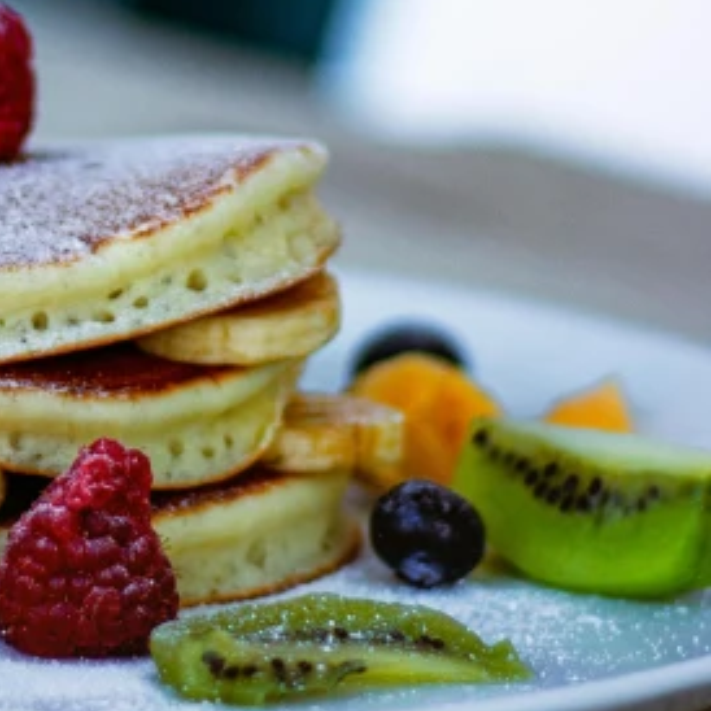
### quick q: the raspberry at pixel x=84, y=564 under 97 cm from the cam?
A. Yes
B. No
A

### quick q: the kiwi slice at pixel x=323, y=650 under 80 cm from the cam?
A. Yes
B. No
A

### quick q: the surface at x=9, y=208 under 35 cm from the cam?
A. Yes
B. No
B

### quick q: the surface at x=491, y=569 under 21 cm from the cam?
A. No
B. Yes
A

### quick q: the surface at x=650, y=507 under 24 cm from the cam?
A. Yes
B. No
B

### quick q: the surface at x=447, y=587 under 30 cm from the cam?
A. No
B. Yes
A

